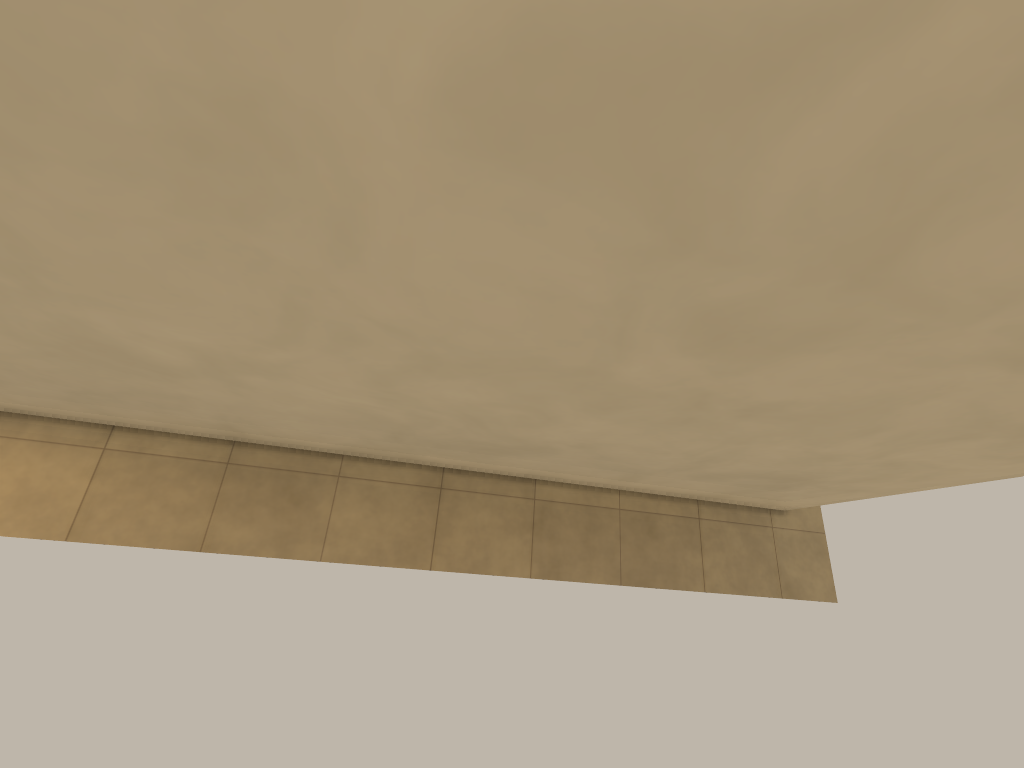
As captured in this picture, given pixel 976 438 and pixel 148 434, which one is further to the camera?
pixel 148 434

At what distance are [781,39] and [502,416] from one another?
113.1 cm

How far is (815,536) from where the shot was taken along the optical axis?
8.434ft

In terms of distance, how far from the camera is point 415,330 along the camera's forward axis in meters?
0.963

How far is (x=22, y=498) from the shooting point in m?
1.736

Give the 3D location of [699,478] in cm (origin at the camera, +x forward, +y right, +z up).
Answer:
(201.2, 81.0, -40.8)

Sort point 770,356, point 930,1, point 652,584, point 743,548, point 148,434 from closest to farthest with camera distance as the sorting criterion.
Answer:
point 930,1 < point 770,356 < point 148,434 < point 652,584 < point 743,548

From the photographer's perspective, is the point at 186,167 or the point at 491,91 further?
the point at 186,167

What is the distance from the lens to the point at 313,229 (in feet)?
2.281

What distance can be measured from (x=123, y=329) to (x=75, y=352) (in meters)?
0.291

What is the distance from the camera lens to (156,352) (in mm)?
1169

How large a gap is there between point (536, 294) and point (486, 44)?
413 mm

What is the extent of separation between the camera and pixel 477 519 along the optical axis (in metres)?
2.135

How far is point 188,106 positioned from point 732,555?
8.806 ft

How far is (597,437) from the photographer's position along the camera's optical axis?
1565 millimetres

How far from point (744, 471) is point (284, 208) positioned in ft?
5.961

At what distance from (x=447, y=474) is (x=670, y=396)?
4.172 feet

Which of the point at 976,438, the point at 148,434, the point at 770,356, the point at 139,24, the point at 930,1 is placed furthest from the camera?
the point at 148,434

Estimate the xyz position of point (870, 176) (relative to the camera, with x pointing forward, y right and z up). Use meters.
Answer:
(0.539, 0.415, 0.240)

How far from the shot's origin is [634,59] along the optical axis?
439mm

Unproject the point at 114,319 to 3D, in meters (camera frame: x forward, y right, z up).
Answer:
(1.017, -0.868, 0.141)

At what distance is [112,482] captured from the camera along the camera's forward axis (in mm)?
1826

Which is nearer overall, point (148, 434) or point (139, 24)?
point (139, 24)
